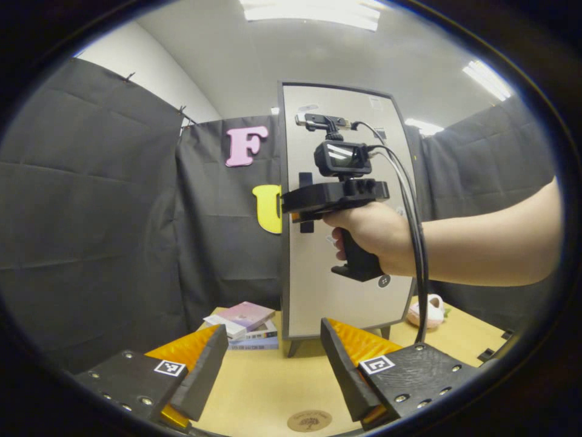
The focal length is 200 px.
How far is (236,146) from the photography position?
45.56 inches

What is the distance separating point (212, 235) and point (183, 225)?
197 mm

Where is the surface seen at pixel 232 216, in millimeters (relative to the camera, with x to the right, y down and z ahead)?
(-329, -10, 1056)

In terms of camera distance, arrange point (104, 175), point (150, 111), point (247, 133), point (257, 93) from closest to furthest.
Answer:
point (104, 175) → point (150, 111) → point (247, 133) → point (257, 93)

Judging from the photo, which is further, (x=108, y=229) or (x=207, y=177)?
(x=207, y=177)

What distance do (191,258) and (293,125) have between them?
3.185 ft

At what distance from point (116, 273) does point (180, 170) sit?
0.80m

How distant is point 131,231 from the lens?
0.70 meters

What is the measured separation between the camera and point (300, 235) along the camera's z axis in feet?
1.47

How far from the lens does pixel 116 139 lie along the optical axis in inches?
22.57

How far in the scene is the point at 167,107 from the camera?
928 mm

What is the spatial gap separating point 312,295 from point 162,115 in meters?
1.40

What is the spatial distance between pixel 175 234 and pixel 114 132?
2.482ft

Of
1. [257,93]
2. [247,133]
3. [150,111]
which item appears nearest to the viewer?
[150,111]

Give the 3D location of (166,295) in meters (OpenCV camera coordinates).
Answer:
(-0.667, 0.483, 0.823)

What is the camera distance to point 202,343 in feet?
0.30

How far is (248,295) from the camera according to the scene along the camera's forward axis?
1.02 meters

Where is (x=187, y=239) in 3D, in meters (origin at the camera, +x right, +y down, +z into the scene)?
(-0.602, 0.139, 1.007)

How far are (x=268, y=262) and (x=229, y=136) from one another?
3.173 ft

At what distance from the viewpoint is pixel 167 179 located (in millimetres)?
970

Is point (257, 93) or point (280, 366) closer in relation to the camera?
point (280, 366)

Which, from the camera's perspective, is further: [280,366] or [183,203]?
[183,203]

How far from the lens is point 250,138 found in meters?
1.17
